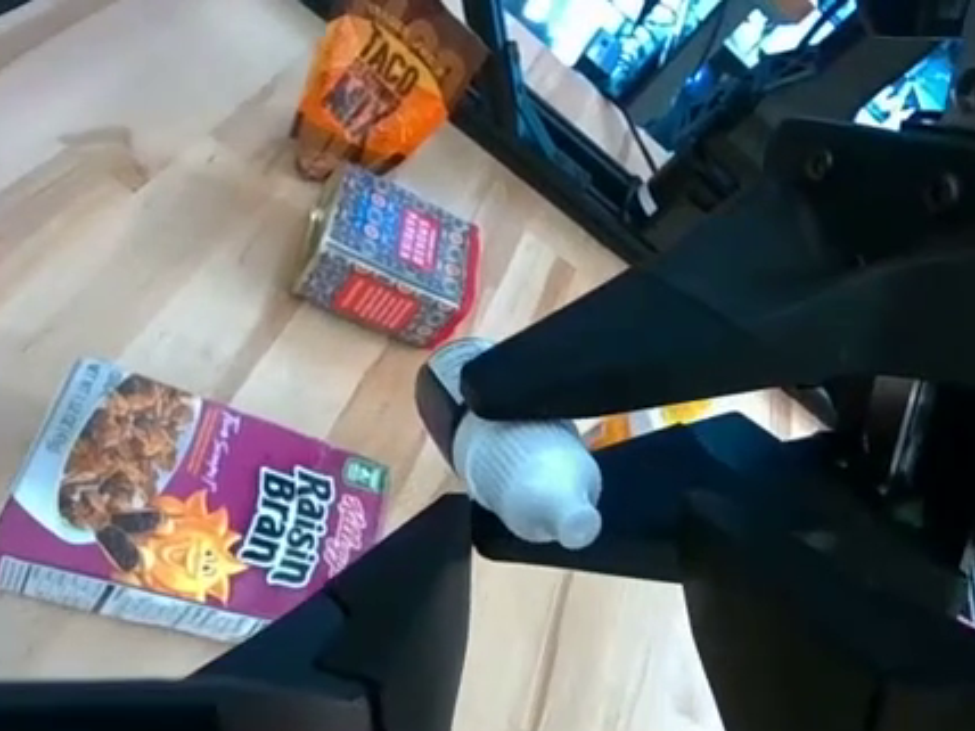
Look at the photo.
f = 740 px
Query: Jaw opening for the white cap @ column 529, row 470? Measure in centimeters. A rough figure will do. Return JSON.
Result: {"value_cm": 2}
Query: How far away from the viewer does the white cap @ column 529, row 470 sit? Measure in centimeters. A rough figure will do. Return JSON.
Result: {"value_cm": 10}
